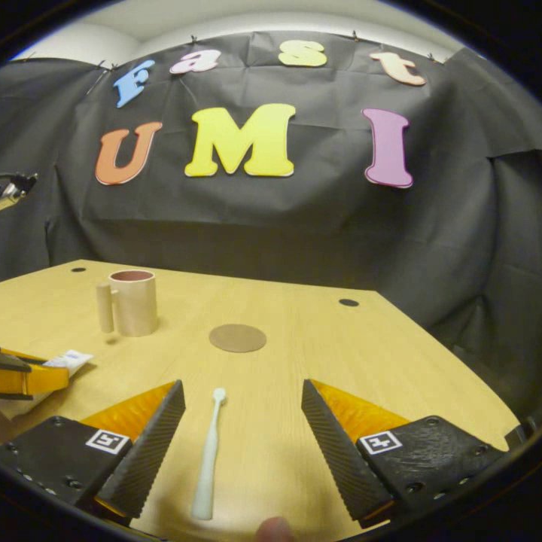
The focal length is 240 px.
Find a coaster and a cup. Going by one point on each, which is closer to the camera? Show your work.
Coaster: pixel (237, 338), depth ≈ 36.6 cm
Cup: pixel (132, 302), depth ≈ 31.3 cm
Compare the depths: 31.3 < 36.6
Closer to the camera: cup
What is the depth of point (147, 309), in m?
0.33
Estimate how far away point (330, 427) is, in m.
0.09
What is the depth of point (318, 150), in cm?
60.6
